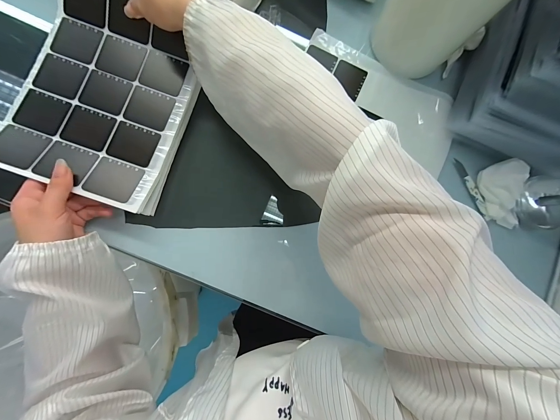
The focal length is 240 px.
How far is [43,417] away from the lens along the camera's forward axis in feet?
0.860

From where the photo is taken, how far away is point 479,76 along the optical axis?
34.3cm

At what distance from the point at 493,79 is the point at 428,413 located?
1.266 feet

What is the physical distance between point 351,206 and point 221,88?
0.600ft

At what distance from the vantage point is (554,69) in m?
0.258

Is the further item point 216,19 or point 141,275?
point 141,275

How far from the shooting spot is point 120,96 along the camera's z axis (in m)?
0.315

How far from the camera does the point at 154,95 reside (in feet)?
1.056

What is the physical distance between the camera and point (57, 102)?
306 mm

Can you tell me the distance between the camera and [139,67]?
32.0 cm

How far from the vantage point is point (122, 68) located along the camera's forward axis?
318 millimetres

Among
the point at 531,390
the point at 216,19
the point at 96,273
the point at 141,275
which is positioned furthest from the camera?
the point at 141,275

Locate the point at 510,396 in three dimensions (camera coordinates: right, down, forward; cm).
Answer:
(11.1, 9.0, 11.6)

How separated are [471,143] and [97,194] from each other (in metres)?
0.530

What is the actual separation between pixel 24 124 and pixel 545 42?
24.05 inches

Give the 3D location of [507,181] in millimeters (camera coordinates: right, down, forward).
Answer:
(339, -42, 360)

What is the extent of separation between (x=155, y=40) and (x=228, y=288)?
36.2cm

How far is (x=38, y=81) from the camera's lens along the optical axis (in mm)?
311

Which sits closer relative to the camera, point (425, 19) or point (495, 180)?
point (425, 19)

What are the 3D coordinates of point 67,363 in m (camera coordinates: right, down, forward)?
(-0.244, 0.175, 0.276)

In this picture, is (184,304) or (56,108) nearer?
(56,108)

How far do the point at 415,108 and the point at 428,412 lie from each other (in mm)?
396

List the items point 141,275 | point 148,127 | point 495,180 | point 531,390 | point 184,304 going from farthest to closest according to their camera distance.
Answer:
point 141,275 → point 184,304 → point 495,180 → point 148,127 → point 531,390
